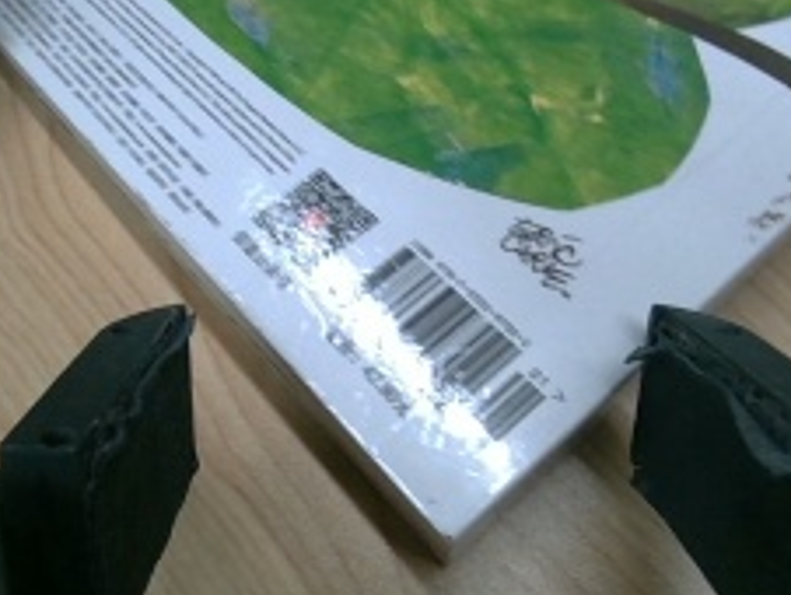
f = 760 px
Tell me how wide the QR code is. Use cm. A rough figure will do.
1
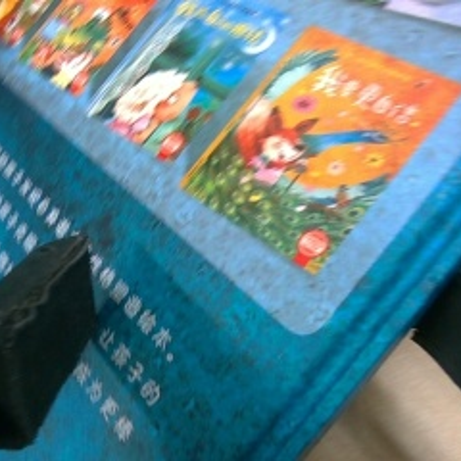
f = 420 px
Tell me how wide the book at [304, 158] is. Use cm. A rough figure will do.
5
